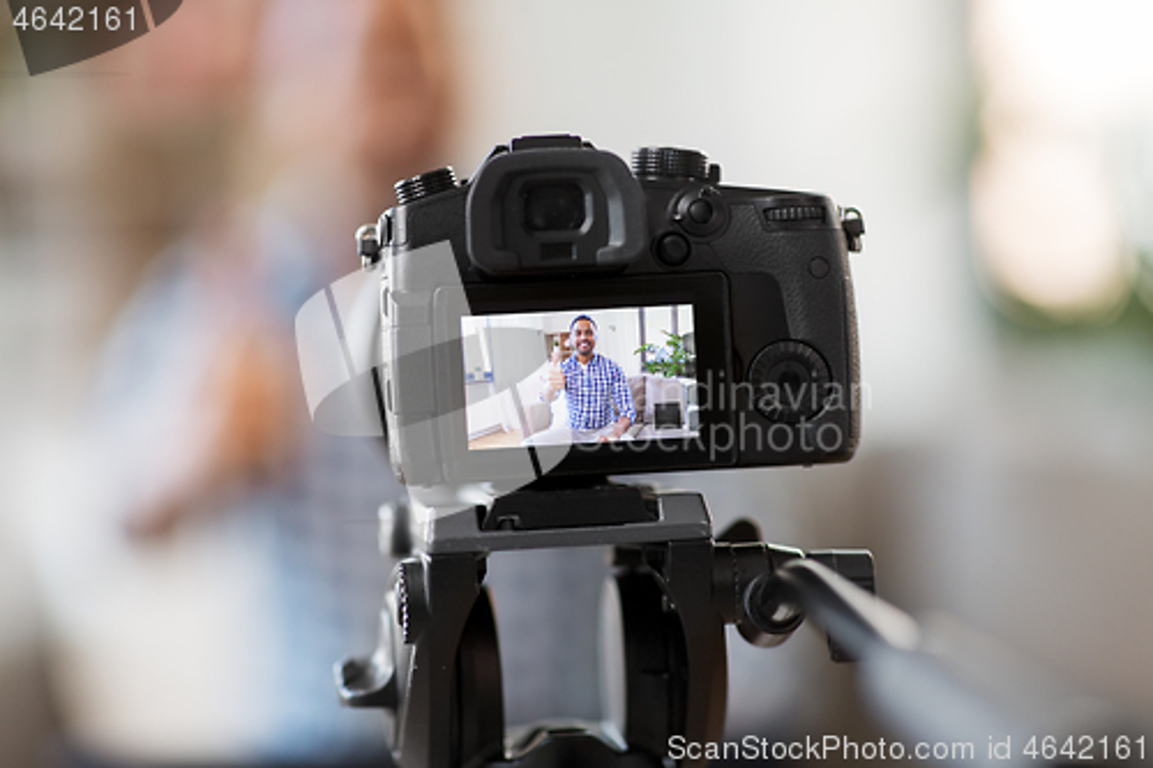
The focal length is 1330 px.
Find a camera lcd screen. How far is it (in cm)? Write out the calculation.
Pixel: (579, 377)
Endpoints: (464, 384), (695, 370)
Size in pixels = sqrt((695 - 464)**2 + (384 - 370)**2) = 231 px
Actual size ~ 6.3 cm
Distance = focal length * actual size / size in pixels = 1330 * 6.3 / 231 = 36.3 cm
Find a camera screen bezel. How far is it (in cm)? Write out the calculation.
Pixel: (577, 303)
Endpoints: (436, 393), (729, 358)
Size in pixels = sqrt((729 - 436)**2 + (393 - 358)**2) = 295 px
Actual size ~ 8.1 cm
Distance = focal length * actual size / size in pixels = 1330 * 8.1 / 295 = 36.5 cm
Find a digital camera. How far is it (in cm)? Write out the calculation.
Pixel: (612, 317)
Endpoints: (381, 312), (852, 326)
Size in pixels = sqrt((852 - 381)**2 + (326 - 312)**2) = 471 px
Actual size ~ 12.9 cm
Distance = focal length * actual size / size in pixels = 1330 * 12.9 / 471 = 36.4 cm
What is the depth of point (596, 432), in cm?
36.6
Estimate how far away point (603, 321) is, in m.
0.360
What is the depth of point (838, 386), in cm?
37.4
